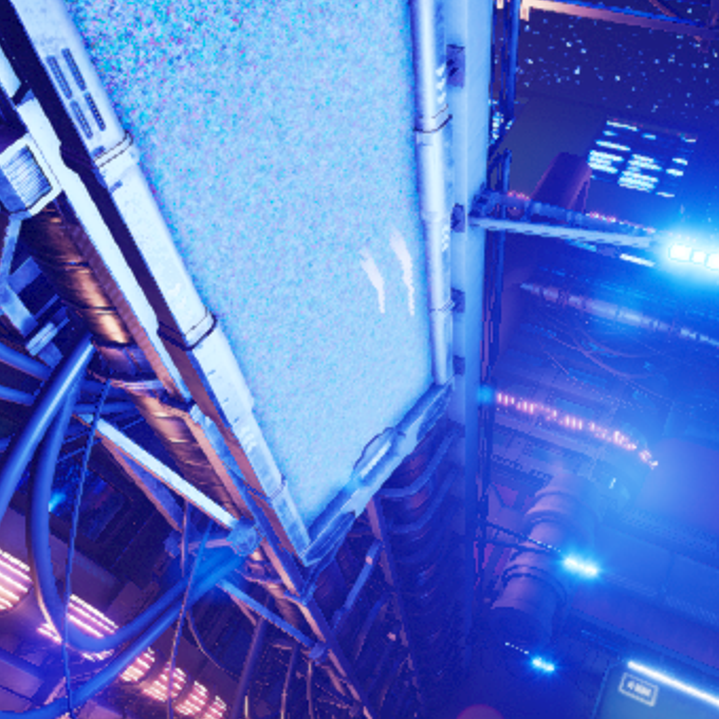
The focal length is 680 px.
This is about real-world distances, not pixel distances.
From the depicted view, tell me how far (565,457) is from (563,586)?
20.3 meters

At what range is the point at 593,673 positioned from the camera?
27141 mm

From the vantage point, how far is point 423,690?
966 inches

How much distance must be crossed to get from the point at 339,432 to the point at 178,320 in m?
3.09

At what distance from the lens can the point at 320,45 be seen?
476 cm

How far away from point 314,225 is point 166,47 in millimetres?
1829

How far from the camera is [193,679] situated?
51.0 ft

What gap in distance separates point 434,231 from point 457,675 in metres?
24.3

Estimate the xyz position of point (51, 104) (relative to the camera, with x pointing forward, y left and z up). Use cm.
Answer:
(352, 143, 118)

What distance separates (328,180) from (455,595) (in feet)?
56.6

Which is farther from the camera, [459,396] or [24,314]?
[459,396]

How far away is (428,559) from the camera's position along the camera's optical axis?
49.4 feet

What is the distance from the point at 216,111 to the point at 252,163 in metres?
0.47

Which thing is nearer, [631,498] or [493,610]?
[493,610]

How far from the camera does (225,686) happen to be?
18.5m

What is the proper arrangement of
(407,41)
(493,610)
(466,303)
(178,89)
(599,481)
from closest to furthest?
(178,89) → (407,41) → (466,303) → (493,610) → (599,481)

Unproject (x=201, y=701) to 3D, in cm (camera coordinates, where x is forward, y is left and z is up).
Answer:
(1625, 382, -843)

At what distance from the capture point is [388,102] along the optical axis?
559 cm

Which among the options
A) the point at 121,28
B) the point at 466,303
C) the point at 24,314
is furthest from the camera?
the point at 466,303

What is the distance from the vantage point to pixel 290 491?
7.02 meters

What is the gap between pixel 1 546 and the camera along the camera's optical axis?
1154 centimetres

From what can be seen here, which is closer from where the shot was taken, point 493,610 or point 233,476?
point 233,476

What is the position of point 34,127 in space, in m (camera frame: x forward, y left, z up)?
(4.19, 1.80, 1.27)
